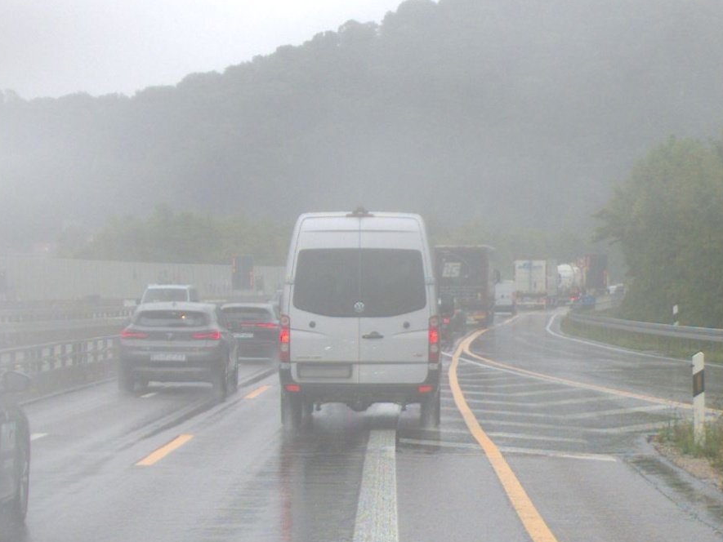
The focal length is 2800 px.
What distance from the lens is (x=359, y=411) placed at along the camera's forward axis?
109 feet

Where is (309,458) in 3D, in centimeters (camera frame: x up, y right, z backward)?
(-221, -62, -3319)

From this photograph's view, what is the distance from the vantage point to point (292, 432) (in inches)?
1321

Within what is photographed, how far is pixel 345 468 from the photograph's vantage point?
33.2 m

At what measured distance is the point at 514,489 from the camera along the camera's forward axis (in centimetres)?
2316

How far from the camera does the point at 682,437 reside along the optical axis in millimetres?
32109

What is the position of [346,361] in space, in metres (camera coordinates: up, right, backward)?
(-1.06, -0.18, -33.24)

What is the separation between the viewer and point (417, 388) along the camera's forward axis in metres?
33.3

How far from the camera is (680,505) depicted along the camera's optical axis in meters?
21.3

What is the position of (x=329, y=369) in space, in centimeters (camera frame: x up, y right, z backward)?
(-116, -38, -3311)

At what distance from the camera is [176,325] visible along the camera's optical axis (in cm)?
4546

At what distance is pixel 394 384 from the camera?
33.1 meters
